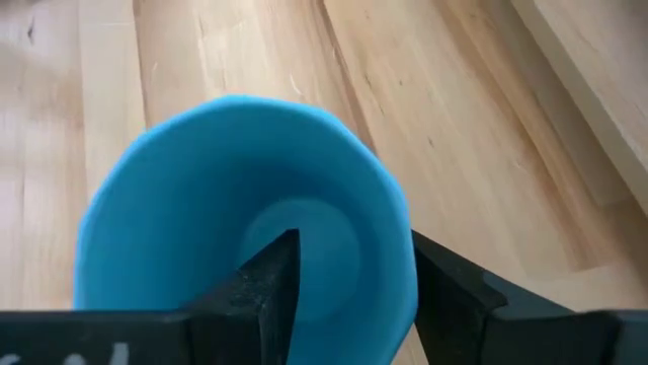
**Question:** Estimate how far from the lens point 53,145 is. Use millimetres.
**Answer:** 228 millimeters

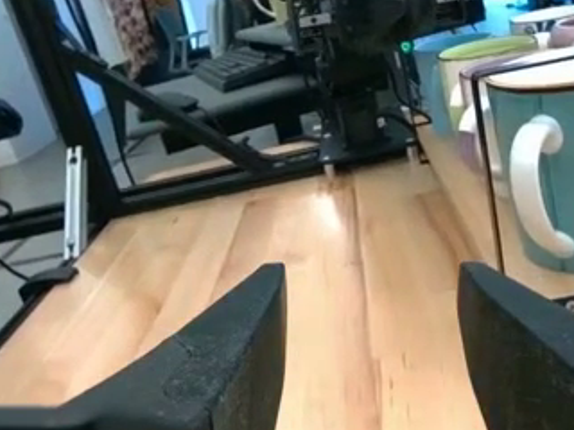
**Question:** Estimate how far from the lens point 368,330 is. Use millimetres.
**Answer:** 423 millimeters

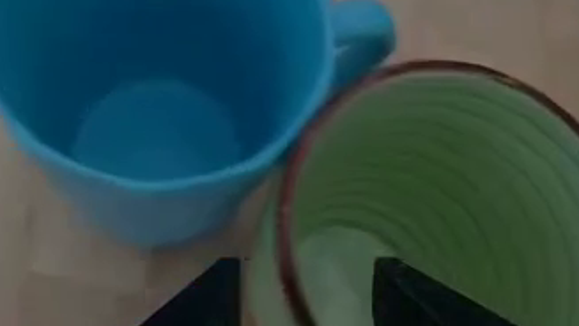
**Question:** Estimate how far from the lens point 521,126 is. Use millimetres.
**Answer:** 147 millimeters

